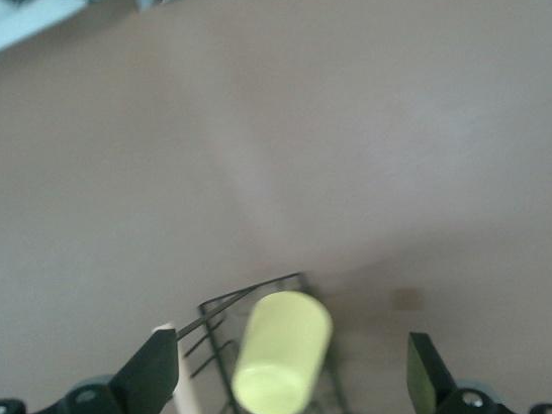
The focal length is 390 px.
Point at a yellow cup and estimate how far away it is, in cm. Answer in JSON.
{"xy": [289, 330], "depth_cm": 29.7}
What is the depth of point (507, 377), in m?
0.401
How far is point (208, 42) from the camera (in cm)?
46.1
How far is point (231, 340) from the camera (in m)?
0.456
